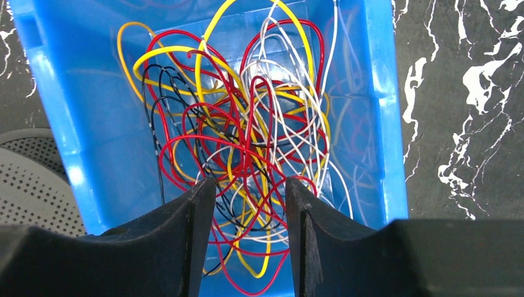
Is the grey spool located at column 37, row 198 less or more of a hazard to an arm working on the left side of the view than to one on the right?
more
Taking leftward in the camera view as positive, is the sideways position of the grey spool located at column 37, row 198 minus that of the gripper positive or negative?
positive
Moving sideways at a steady speed, the blue bin located at column 68, row 29 would exit the picture slowest by heading which way, left or right?
right
Which side of the blue bin located at column 68, row 29 would you tap to send it away from the middle of the picture, right or left?
right
